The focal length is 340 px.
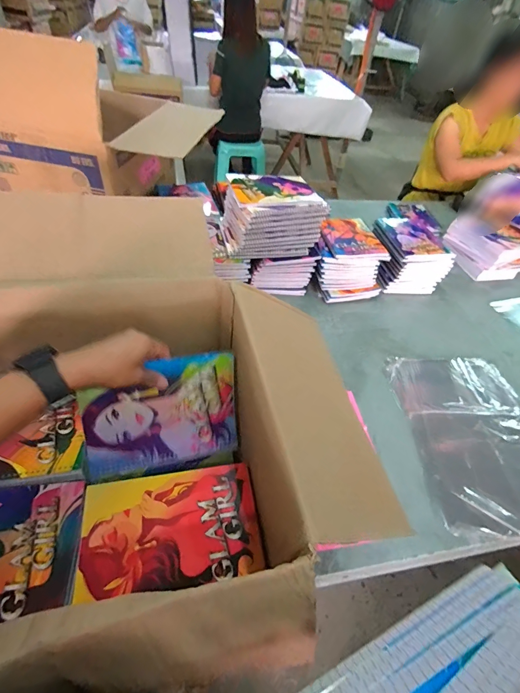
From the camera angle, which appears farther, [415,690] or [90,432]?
[90,432]

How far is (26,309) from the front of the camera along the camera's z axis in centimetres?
42.4

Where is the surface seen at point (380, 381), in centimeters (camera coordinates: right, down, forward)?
(26.4, 7.7, 74.4)

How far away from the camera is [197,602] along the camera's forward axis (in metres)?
0.235

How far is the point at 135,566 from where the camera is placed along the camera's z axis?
1.223 feet

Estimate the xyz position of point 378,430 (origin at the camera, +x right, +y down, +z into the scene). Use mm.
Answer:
(230, 164, 662)

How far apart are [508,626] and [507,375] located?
0.727 meters

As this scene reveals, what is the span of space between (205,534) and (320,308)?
2.058ft

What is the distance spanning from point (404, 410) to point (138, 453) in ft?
1.684

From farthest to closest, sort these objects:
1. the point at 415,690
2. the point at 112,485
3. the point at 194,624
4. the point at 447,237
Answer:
the point at 447,237
the point at 112,485
the point at 194,624
the point at 415,690

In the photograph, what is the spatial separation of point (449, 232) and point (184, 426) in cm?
110.3

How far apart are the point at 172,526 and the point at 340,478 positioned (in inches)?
8.23

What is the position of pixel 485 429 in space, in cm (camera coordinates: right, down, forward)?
(44.7, 16.5, 67.5)

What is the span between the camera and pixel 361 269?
885mm

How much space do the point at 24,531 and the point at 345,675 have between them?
0.359 m

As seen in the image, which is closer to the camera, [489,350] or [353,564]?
[353,564]

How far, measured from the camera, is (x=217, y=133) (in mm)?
2495

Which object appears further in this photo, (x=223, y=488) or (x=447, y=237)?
(x=447, y=237)

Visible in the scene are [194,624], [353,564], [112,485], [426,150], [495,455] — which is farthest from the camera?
[426,150]

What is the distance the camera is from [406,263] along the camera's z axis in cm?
90.3

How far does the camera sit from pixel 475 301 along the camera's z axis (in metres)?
0.989

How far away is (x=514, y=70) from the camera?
1229 mm

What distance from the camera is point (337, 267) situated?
87.6 centimetres
